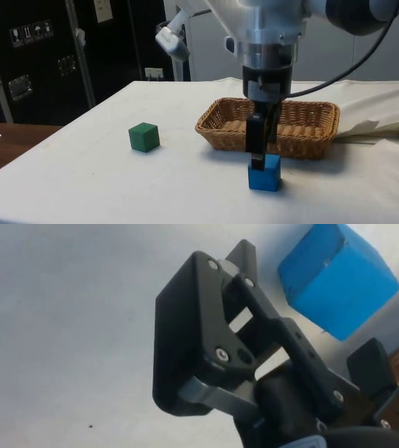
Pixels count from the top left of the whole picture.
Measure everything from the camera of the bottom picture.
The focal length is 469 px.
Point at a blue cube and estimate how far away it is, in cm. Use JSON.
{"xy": [339, 275], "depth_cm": 27.4}
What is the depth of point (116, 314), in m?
0.334
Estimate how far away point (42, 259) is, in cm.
30.3
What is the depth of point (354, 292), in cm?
28.2
